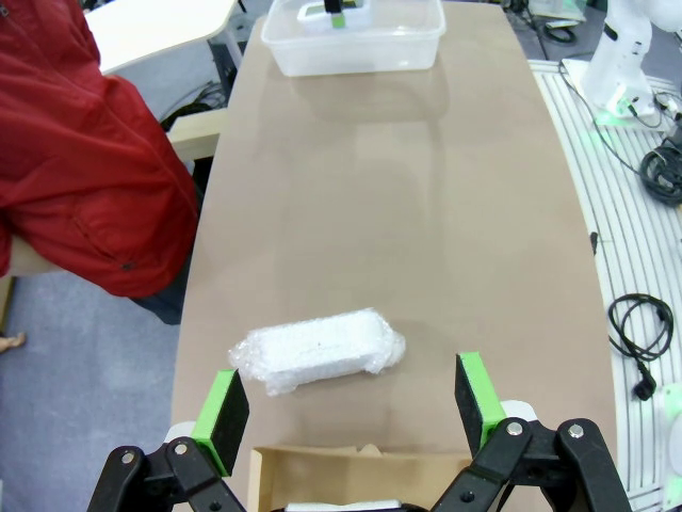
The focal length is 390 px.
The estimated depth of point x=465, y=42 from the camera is 69cm.
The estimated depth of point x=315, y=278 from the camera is 52cm.
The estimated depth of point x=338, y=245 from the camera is 54cm.
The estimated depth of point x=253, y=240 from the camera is 56cm.
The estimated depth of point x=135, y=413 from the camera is 138cm.
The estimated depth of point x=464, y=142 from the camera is 58cm.
